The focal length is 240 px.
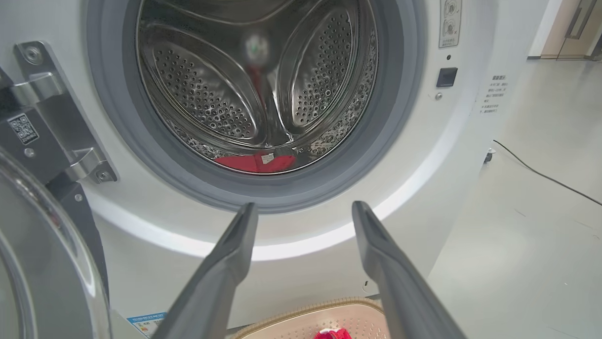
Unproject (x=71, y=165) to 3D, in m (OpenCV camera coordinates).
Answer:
(-0.189, -0.004, 0.191)

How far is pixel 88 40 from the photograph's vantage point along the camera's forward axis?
0.167 m

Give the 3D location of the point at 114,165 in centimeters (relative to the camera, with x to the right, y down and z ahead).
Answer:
(-17.6, -0.4, 22.3)

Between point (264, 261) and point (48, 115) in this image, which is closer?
point (48, 115)

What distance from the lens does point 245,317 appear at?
1.322ft

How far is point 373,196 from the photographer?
32.4 cm

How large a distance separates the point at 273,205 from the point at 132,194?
0.150 meters

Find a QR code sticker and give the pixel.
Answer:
(22, 129)

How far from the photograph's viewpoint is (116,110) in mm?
200

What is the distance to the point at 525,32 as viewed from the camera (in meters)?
0.233

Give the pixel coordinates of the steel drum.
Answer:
[206, 92]

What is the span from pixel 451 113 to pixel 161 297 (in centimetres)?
45.3

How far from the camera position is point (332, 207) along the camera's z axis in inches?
12.33

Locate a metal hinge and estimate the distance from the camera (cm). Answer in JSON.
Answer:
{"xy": [59, 112], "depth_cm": 17.7}

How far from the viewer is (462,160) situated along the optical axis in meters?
0.296

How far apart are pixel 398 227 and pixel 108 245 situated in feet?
1.185

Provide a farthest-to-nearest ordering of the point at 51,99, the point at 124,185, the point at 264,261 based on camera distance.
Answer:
1. the point at 264,261
2. the point at 124,185
3. the point at 51,99

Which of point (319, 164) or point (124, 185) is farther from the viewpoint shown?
point (319, 164)

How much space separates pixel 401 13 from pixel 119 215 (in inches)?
13.48

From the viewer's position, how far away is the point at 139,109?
0.212m
